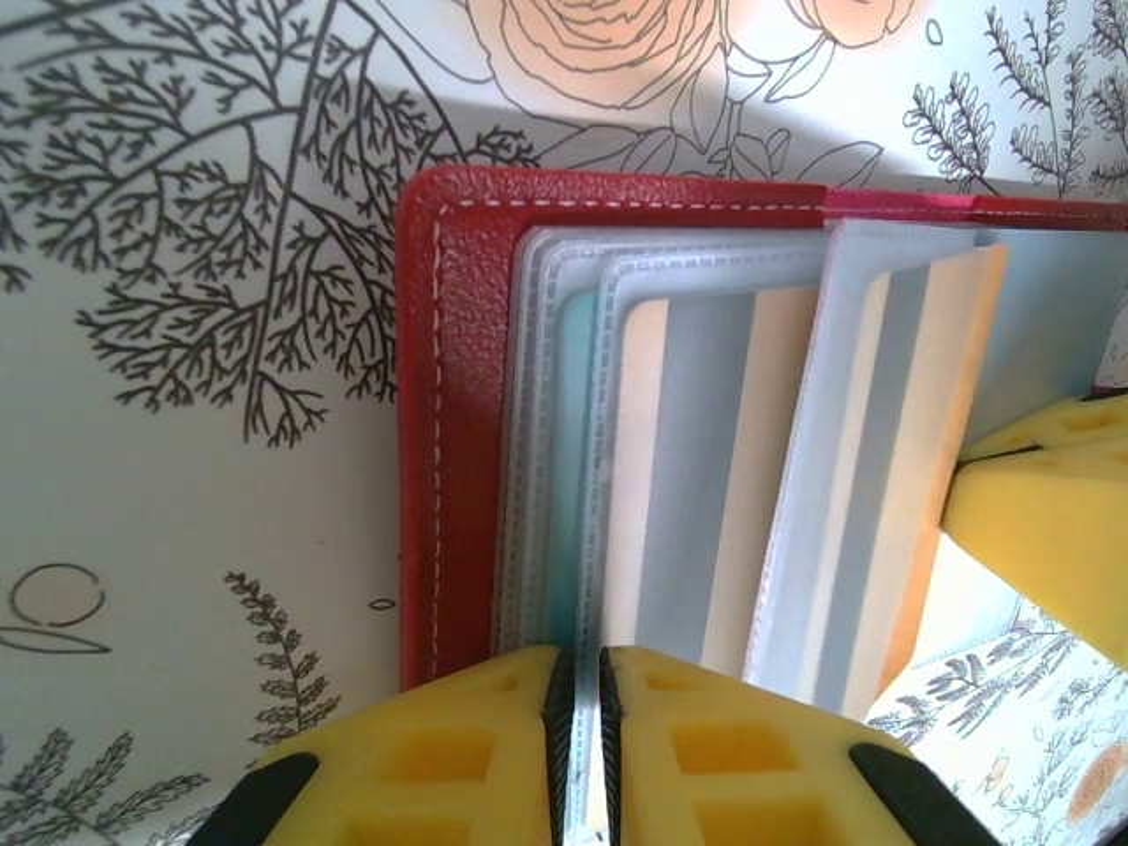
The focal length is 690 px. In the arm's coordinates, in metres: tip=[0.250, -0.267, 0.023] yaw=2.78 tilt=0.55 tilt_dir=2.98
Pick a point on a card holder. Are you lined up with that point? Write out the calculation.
Card holder: pixel (460, 406)
Spot straight below the gripper: (546, 635)
Offset right in the image: about -0.013 m
Offset up in the image: about 0.041 m
Image right, in the arm's axes = (cos(yaw), sin(yaw)) = (cos(2.78), sin(2.78)) = (-0.935, 0.354)
Image up, in the arm's axes = (-sin(yaw), cos(yaw)) = (-0.354, -0.935)
Move = offset right * image right + offset up * image up = -0.013 * (-0.935, 0.354) + 0.041 * (-0.354, -0.935) = (-0.002, -0.043) m
Target = tip + move = (0.250, -0.267) + (-0.002, -0.043) = (0.248, -0.310) m
Length of the move = sqrt((-0.002)^2 + (-0.043)^2) = 0.043 m
Lined up (within 0.02 m)? 0.043 >= 0.02, so no
